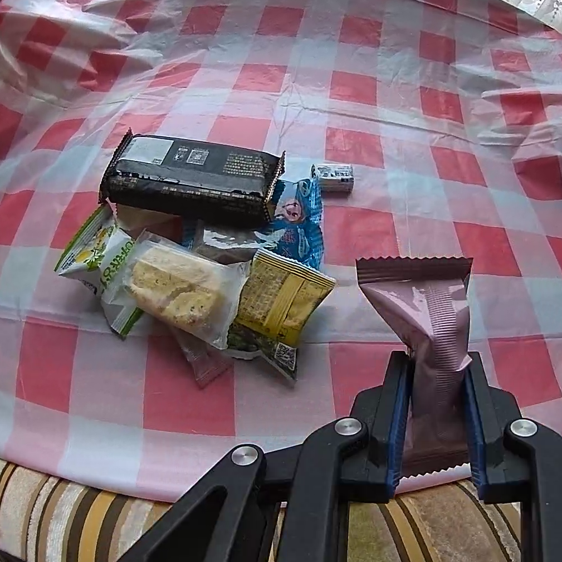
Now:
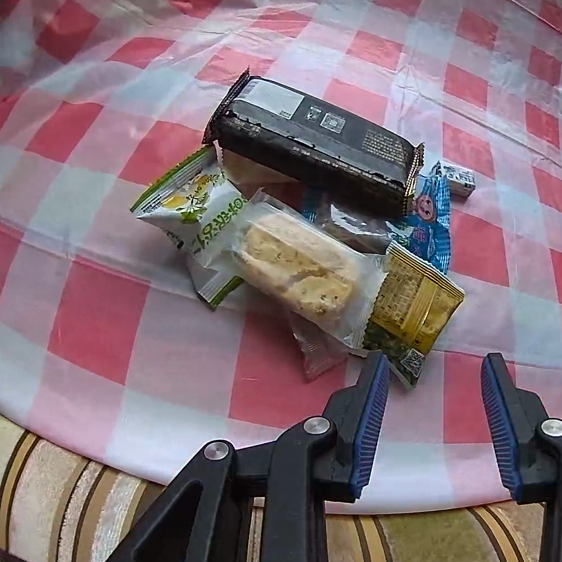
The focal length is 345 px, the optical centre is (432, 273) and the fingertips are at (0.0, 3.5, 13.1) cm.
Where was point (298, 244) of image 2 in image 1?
[170, 268]
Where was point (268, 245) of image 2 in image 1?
[148, 275]
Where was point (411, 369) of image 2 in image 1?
[285, 363]
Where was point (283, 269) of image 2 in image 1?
[161, 292]
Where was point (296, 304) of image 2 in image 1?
[173, 319]
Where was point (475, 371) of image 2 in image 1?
[369, 359]
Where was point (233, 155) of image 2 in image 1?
[123, 207]
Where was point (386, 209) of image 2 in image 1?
[249, 220]
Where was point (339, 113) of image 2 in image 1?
[204, 146]
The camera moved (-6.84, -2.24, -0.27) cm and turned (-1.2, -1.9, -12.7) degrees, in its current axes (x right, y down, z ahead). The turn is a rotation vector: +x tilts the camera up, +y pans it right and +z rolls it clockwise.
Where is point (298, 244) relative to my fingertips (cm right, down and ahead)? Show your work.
Same point in image 1: (170, 268)
Lens distortion: too large to triangulate
Estimated depth ≈ 15.1 cm
Right of the camera ≈ -6.2 cm
Down from the camera ≈ -1.3 cm
Offset = (right, down, depth) - fingertips = (-6.2, -1.3, 15.1) - (0.0, 3.5, 13.1) = (-6.2, -4.8, 2.0) cm
Would closing now pinch that exact spot? no
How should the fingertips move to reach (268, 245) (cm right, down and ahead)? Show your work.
Same point in image 1: (148, 275)
Lens distortion: too large to triangulate
Estimated depth ≈ 14.6 cm
Right of the camera ≈ -7.6 cm
Down from the camera ≈ -1.3 cm
Offset = (right, down, depth) - fingertips = (-7.6, -1.3, 14.6) - (0.0, 3.5, 13.1) = (-7.6, -4.8, 1.5) cm
Would closing now pinch that exact spot? no
